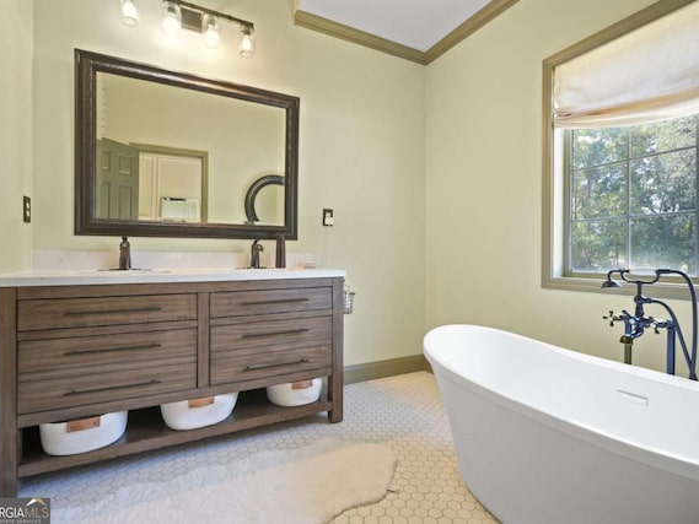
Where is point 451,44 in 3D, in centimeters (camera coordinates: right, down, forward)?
(78, -165, 262)

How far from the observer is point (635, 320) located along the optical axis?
1398mm

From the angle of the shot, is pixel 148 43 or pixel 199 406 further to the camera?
pixel 148 43

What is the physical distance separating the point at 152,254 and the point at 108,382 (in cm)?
77

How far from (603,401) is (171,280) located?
1911 mm

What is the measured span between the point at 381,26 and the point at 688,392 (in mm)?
2755

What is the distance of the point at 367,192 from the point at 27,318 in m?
2.03

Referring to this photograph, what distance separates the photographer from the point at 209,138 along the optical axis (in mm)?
2182

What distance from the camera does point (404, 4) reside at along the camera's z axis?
2.34 metres

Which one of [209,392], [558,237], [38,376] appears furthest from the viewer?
[558,237]

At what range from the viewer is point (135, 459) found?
5.51 ft

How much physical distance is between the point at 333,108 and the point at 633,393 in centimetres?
239

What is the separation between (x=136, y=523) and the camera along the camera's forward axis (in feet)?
4.18

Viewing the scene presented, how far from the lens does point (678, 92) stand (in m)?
1.48

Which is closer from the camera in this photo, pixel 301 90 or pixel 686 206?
pixel 686 206

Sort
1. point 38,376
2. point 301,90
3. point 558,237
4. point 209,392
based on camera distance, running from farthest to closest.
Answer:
point 301,90
point 558,237
point 209,392
point 38,376

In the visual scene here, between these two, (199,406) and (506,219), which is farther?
(506,219)

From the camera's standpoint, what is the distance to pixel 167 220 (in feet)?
6.81

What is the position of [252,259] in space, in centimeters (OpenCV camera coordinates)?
(-61, -2, 224)

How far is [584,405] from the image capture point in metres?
1.46

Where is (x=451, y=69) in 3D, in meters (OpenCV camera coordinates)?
(0.79, -1.48, 2.65)

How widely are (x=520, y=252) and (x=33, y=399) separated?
247 centimetres

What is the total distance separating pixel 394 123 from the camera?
9.19ft
